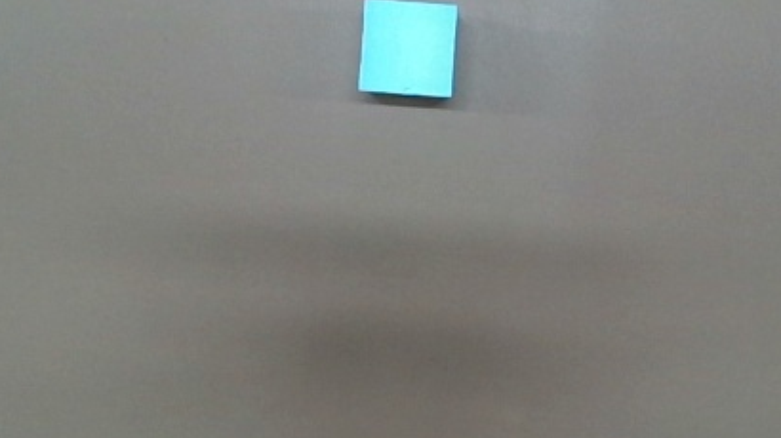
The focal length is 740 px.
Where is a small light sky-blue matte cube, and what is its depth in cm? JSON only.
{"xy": [406, 37], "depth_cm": 49.2}
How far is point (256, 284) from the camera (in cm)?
57.2
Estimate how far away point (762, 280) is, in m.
0.560
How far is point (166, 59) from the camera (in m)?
0.544
